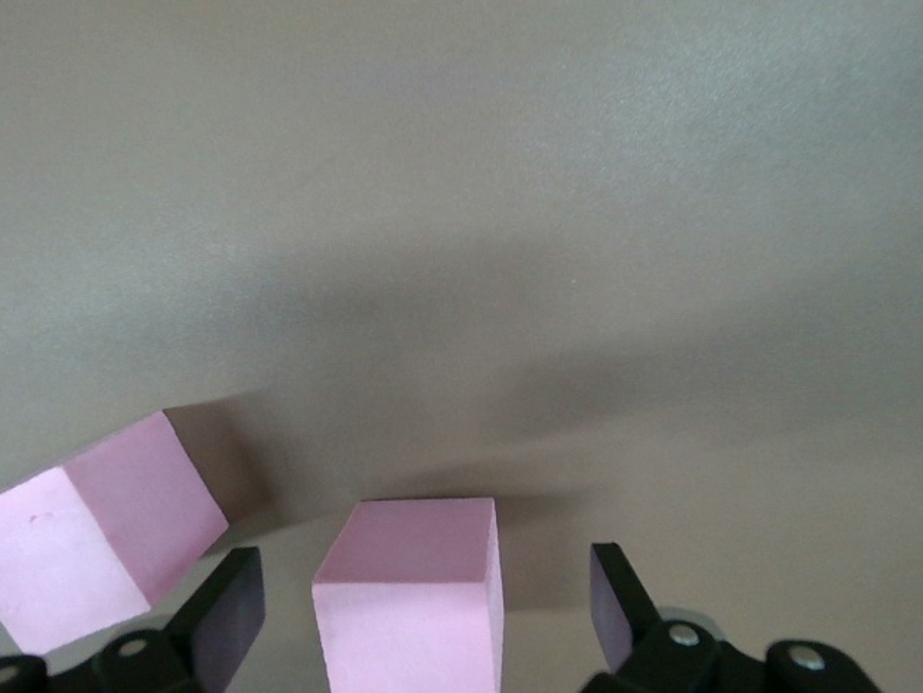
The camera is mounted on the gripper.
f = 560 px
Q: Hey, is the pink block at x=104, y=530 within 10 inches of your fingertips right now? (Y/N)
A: Y.
